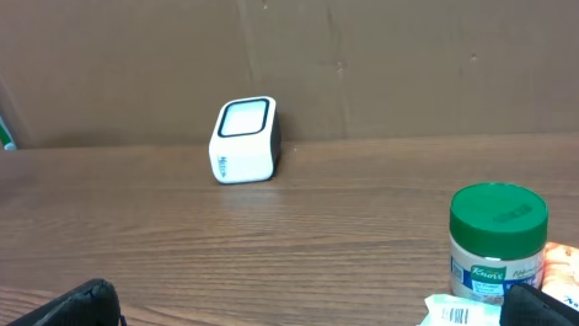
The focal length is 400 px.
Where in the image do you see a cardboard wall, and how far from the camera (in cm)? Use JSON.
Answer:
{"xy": [416, 20], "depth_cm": 53.2}

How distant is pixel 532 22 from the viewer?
483mm

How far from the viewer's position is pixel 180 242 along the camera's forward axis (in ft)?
1.54

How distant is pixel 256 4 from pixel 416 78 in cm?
26.5

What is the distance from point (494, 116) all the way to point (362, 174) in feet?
0.70

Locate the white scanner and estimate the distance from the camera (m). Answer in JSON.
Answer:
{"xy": [245, 139], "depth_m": 0.560}

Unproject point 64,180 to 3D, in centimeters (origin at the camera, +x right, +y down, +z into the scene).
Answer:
(-39.2, 3.0, 71.8)

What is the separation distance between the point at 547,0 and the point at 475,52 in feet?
0.33

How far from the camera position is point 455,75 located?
547 millimetres

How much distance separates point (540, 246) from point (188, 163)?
548mm

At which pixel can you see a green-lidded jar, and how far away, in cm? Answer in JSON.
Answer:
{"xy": [497, 241], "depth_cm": 25.8}

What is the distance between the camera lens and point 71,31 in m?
0.76

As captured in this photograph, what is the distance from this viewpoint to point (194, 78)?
709 millimetres

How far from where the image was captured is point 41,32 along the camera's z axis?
2.596 ft

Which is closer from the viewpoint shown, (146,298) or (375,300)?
(375,300)

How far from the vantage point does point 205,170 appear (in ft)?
2.11

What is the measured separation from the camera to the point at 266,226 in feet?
1.53

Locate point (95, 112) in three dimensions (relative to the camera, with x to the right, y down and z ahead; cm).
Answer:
(-39.8, -10.4, 84.0)

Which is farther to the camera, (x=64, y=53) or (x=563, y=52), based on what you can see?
(x=64, y=53)

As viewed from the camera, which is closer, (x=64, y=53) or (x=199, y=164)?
(x=199, y=164)
